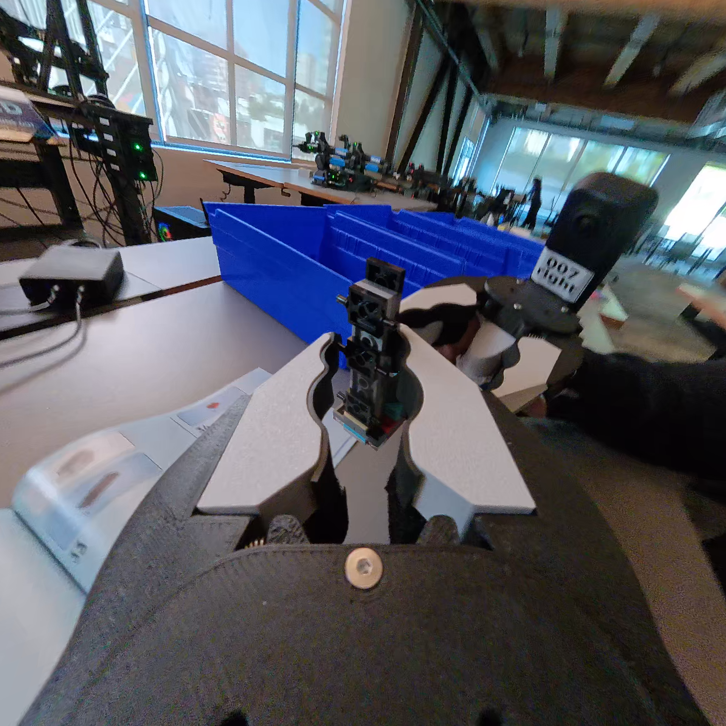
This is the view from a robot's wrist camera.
The photo places the lego model seen at x=372, y=369 at a depth of thirteen centimetres.
The z-distance from the camera to the spot at x=659, y=96 is four hundred ninety-three centimetres.
From the lens, the spot at x=347, y=132 is about four hundred eleven centimetres away.
As the crow flies, the spot at x=168, y=155 to the lego model seen at x=372, y=369 is three hundred eleven centimetres.
The camera sees the spot at x=208, y=463 at a depth of seven centimetres.
Seen from the camera, the spot at x=352, y=523 lies at a depth of twenty centimetres.
The camera is separated from the spot at x=525, y=393 by seventeen centimetres.
